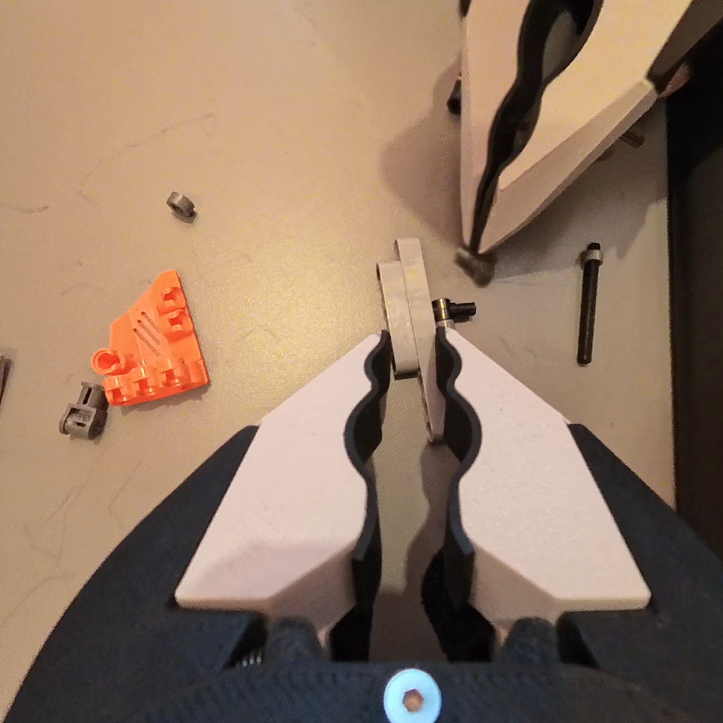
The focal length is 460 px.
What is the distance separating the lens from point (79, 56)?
6.85 inches

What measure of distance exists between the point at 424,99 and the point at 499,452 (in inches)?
6.09

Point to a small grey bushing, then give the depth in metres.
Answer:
(473, 264), 0.168 metres

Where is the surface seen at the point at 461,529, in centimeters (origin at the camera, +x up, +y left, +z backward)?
(-2.7, -1.6, -7.0)

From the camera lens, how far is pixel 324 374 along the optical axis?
0.112m

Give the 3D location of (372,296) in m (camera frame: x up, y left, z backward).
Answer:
(0.022, -0.005, -0.163)

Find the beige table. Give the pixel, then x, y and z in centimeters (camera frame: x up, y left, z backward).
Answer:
(165, 14), at (12.3, 6.7, -18.1)

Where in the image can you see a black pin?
(454, 309)

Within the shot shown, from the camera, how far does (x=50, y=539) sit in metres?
0.139

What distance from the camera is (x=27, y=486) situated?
14.2cm

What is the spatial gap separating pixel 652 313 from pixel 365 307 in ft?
0.373

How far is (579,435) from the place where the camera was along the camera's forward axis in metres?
0.086

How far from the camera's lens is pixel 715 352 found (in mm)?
152

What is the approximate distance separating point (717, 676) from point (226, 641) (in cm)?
6.0

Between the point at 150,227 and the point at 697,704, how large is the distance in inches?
6.98

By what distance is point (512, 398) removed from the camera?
0.321 feet

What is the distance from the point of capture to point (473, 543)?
0.221 feet
